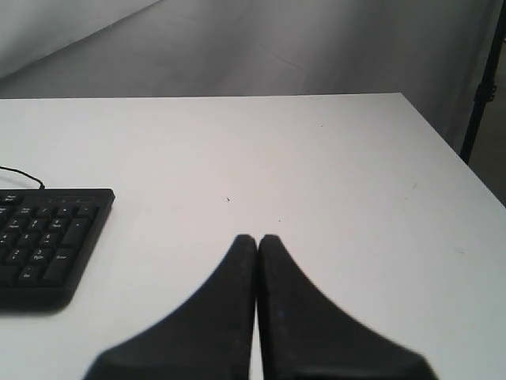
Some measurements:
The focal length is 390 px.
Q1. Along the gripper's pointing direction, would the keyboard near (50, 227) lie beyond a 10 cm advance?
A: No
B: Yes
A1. B

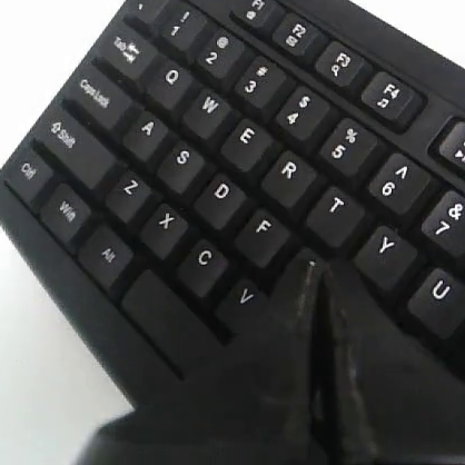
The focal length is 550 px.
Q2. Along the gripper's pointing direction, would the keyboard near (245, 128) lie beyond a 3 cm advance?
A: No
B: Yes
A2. B

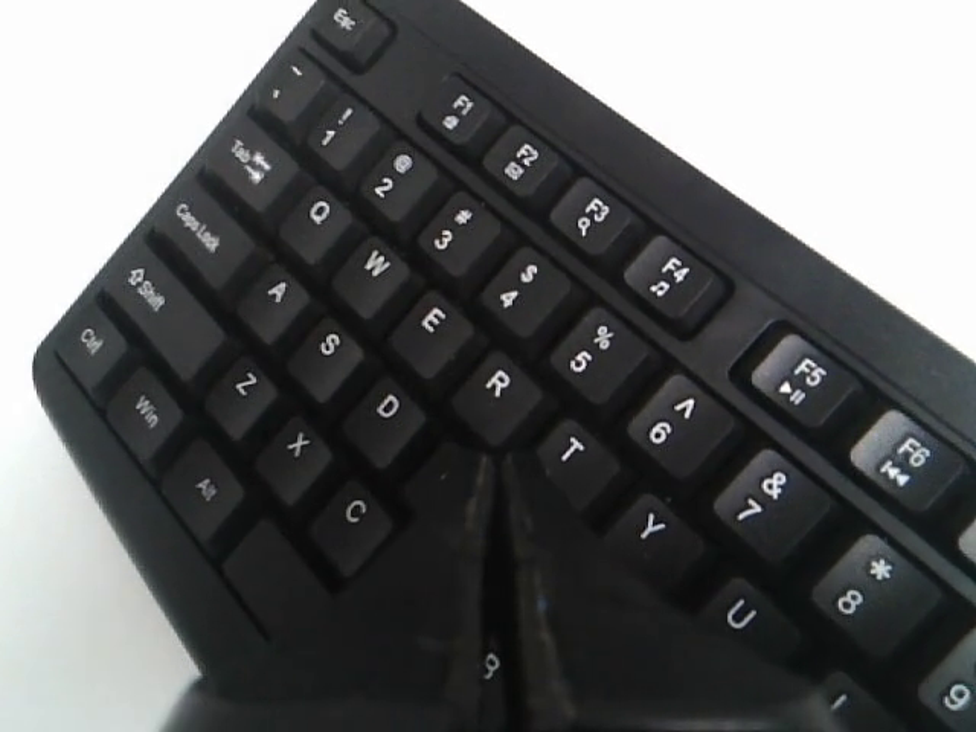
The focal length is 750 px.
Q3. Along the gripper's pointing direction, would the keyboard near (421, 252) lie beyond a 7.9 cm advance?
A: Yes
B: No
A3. B

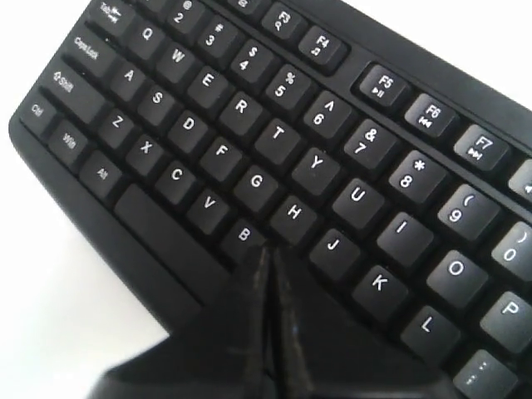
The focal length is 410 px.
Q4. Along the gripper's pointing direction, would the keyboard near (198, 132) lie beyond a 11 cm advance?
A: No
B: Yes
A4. A

